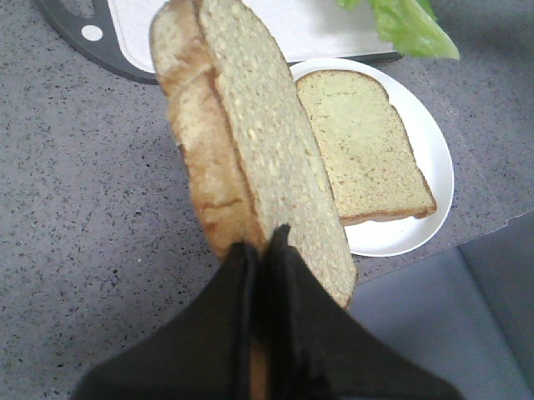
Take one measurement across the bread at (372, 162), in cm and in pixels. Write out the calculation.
Real span ≈ 13.4 cm
Endpoints: (341, 70), (391, 219)
Span in the image = √((391 - 341)² + (219 - 70)²) = 157 px
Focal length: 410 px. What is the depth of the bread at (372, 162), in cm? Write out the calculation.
Distance = focal length × real span / span in the image = 410 × 13.4 / 157 = 35.0 cm
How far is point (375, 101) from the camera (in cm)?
35.2
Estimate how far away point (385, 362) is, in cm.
6.6
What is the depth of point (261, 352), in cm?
11.2
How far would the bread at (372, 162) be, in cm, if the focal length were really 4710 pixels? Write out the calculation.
Distance = focal length × real span / span in the image = 4710 × 13.4 / 157 = 402.0 cm
